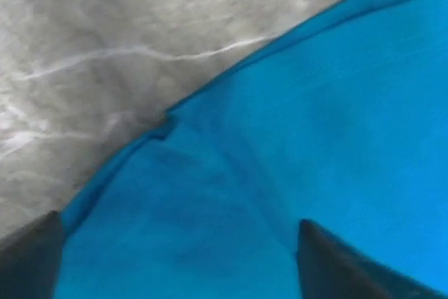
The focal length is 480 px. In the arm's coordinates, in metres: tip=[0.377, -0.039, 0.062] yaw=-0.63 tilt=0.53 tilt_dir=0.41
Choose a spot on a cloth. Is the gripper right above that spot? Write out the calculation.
Cloth: pixel (353, 128)
Where the gripper would land: (150, 168)
Offset right in the picture ≈ 0.088 m
Offset up in the picture ≈ 0.011 m
Picture right, in the arm's axes = (cos(yaw), sin(yaw)) = (cos(-0.63), sin(-0.63)) = (0.808, -0.589)
Picture up, in the arm's axes = (-sin(yaw), cos(yaw)) = (0.589, 0.808)
Move = offset right × picture right + offset up × picture up = 0.088 × (0.808, -0.589) + 0.011 × (0.589, 0.808) = (0.078, -0.043) m
New position = tip + move = (0.377, -0.039) + (0.078, -0.043) = (0.455, -0.082) m
Distance to move = √(0.078² + (-0.043)²) = 0.089 m
Lined up (within 0.02 m)? 0.089 ≥ 0.02, so no
